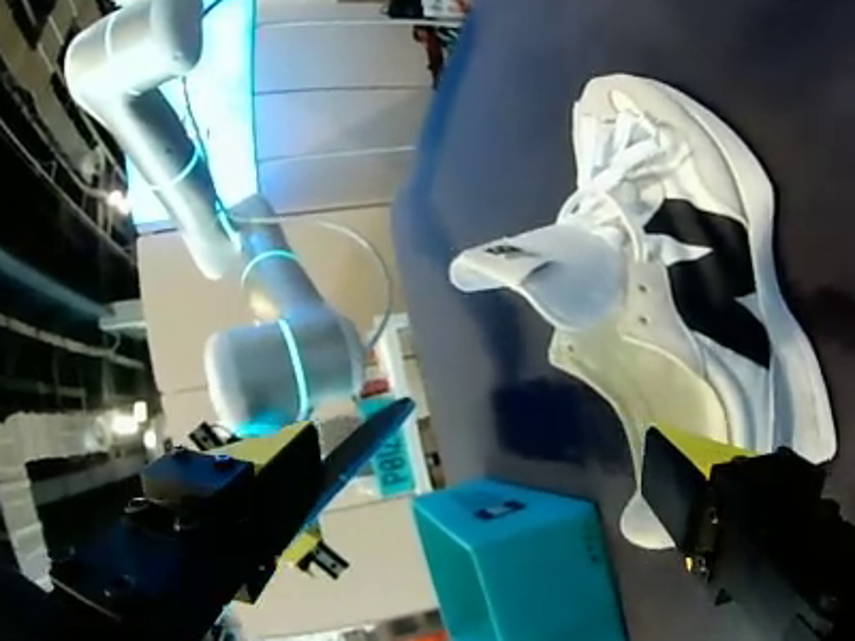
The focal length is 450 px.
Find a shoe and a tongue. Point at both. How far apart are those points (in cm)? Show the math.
Shoe: pixel (650, 276), depth ≈ 20.2 cm
Tongue: pixel (565, 270), depth ≈ 19.1 cm
Difference across the image ≈ 4.4 cm
Depth difference = 20.2 − 19.1 = 1.1 cm
Total distance = √(difference across the image² + depth difference²) = √(4.4² + 1.1²) = 4.5 cm
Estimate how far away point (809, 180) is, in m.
0.194
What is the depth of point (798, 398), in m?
0.187
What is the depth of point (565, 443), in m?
0.466
